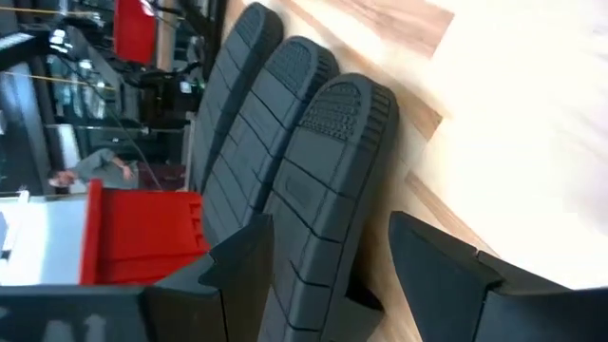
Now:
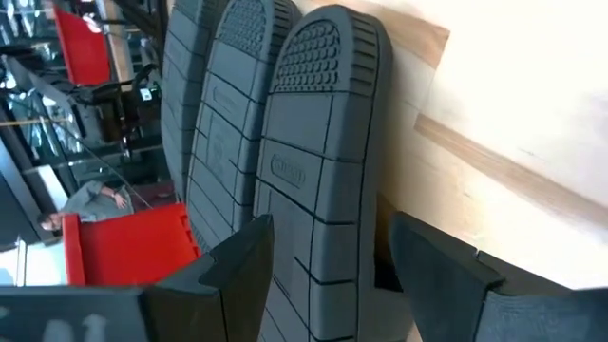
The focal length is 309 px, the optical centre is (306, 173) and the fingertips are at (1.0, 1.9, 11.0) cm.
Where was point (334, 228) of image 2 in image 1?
[324, 243]
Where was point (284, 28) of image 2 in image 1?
[322, 78]
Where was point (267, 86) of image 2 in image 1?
[297, 119]
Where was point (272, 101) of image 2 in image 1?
[298, 132]
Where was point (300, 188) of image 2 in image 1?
[305, 207]
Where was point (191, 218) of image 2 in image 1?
[204, 208]
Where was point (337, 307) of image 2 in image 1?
[313, 304]
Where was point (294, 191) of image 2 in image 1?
[300, 208]
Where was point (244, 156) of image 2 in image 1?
[265, 169]
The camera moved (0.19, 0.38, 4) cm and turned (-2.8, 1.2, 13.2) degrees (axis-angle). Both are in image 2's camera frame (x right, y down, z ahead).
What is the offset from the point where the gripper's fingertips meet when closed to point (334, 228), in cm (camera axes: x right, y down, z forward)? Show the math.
In image 1: (324, 243)
Lens distortion: small
Corrected for the turn = (324, 243) rotated by (2.8, -1.2, -13.2) degrees = (331, 222)
Shift in y = 222 − 228 = -6 px, too small to triangulate
Depth by eye ≈ 12.3 cm
Right of the camera = (x − centre x) × depth ÷ focal length = (334 − 306) × 12.3 ÷ 309 = 1.1 cm
Down from the camera = (y − centre y) × depth ÷ focal length = (228 − 173) × 12.3 ÷ 309 = 2.2 cm
From the fingertips = (right, down, depth) − fingertips = (1.1, 2.2, 12.3) − (1.0, 1.9, 11.0) = (0.1, 0.3, 1.3) cm
If I closed now, would that point be between the fingertips? maybe
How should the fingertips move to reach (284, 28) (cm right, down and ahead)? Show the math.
In image 1: (322, 78)
Lens distortion: small
Corrected for the turn = (322, 78) rotated by (2.8, -1.2, -13.2) degrees = (292, 61)
Shift in y = 61 − 28 = 33 px
Pixels from centre = 61 − 173 = -112 px
Depth = (focal length × move down − pixels from centre × move ahead) ÷ shift = (309 × 0.38 − (-112) × 4) ÷ 33 = (117.42 − (-448)) ÷ 33 = 565.42 ÷ 33 = 17.1 cm
Right of the camera = (x − centre x) × depth ÷ focal length = (284 − 306) × 17.1 ÷ 309 = -1.2 cm
Down from the camera = (y − centre y) × depth ÷ focal length = (28 − 173) × 17.1 ÷ 309 = -8.0 cm
From the fingertips = (right, down, depth) − fingertips = (-1.2, -8.0, 17.1) − (1.0, 1.9, 11.0) = (-2.2, -9.9, 6.1) cm
If I closed now, would that point be between the fingertips? no
